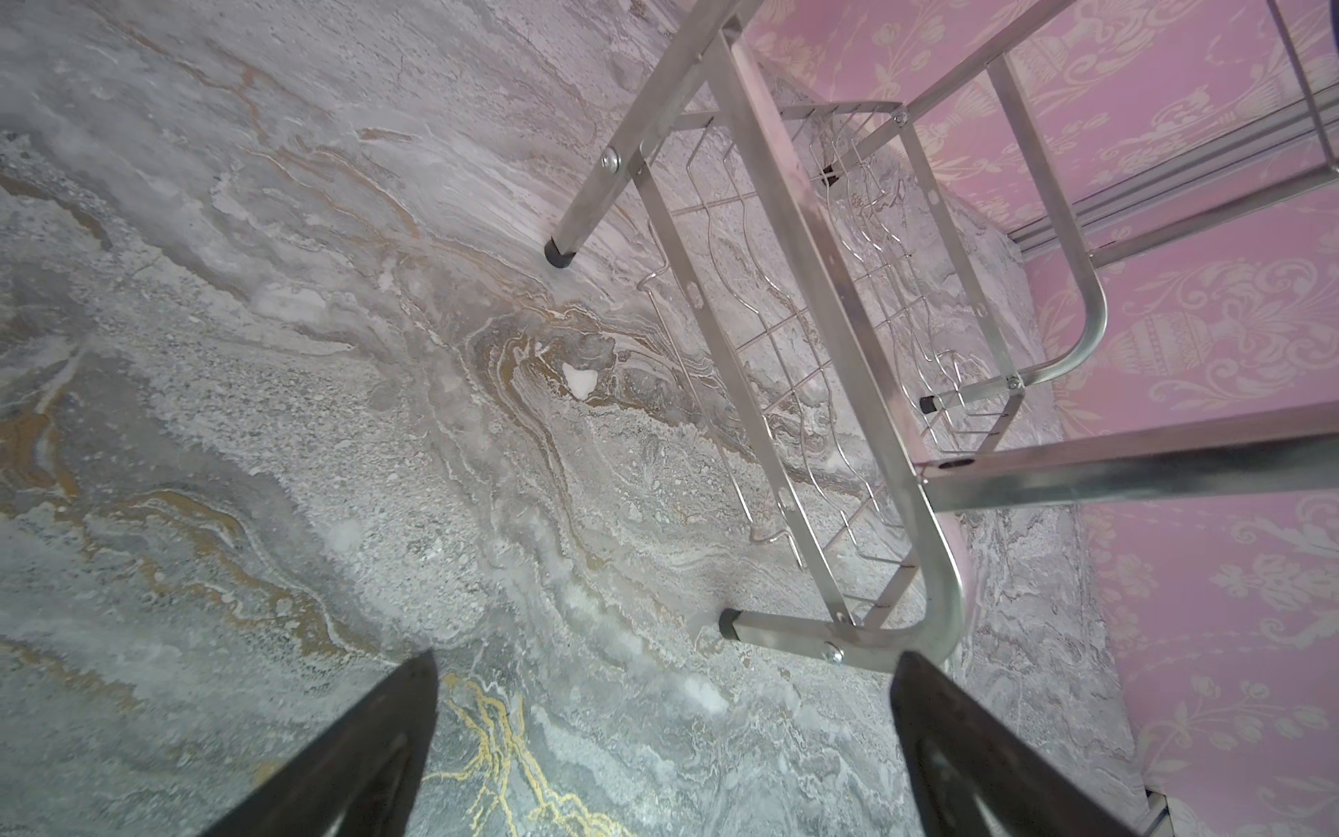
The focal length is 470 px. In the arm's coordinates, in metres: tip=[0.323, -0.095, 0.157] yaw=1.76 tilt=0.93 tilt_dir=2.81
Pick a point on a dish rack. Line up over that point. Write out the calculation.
Dish rack: pixel (872, 413)
Where the gripper would land: (484, 616)
Error right in the image ~ 0.079 m
Error up in the image ~ 0.064 m
Image right, in the arm's axes = (cos(yaw), sin(yaw)) = (cos(1.76), sin(1.76)) = (-0.188, 0.982)
Image up, in the arm's axes = (-sin(yaw), cos(yaw)) = (-0.982, -0.188)
Move = error right * image right + error up * image up = 0.079 * (-0.188, 0.982) + 0.064 * (-0.982, -0.188) = (-0.078, 0.066) m
Target = tip + move = (0.323, -0.095) + (-0.078, 0.066) = (0.245, -0.029) m
Distance to move = sqrt((-0.078)**2 + 0.066**2) = 0.102 m
Lined up already (within 0.02 m)? 0.102 >= 0.02, so no
